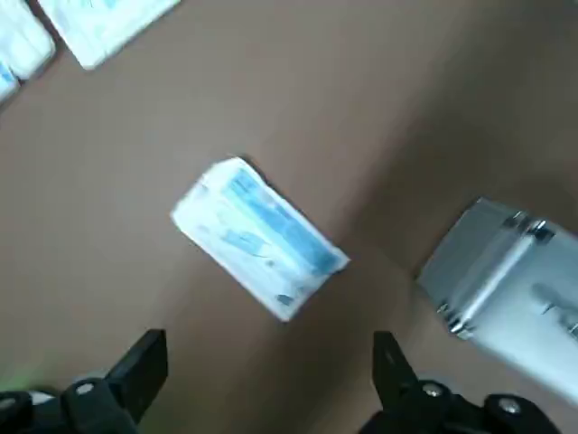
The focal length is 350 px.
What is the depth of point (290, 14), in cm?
46.2
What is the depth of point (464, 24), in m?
0.457
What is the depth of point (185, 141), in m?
0.504
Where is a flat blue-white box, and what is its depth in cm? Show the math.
Location: (257, 238)
Opposite edges: (198, 179), (314, 292)
Size in the image = sqrt((314 - 198)**2 + (292 - 179)**2) = 162 px
Physical size ~ 24.3 cm
Distance = focal length * physical size / size in the image = 350 * 24.3 / 162 = 52.5 cm
